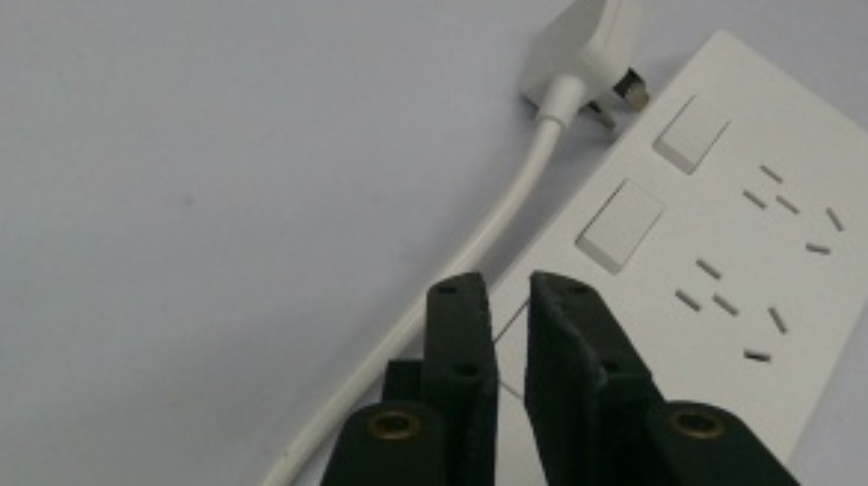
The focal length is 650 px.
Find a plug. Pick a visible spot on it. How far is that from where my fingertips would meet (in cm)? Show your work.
Where the fingertips would meet: pixel (519, 334), depth ≈ 11.2 cm
Plug: pixel (579, 72), depth ≈ 19.4 cm
Forward = object depth − fingertip depth = 19.4 − 11.2 = 8.2 cm
Right of the fingertips ≈ 2.5 cm
Down from the fingertips ≈ -7.8 cm
Straight-line distance = √(forward² + right² + down²) = √(8.2² + 2.5² + (-7.8)²) = 11.6 cm
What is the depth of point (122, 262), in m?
0.17
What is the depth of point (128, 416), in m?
0.16
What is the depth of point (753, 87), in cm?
20.8
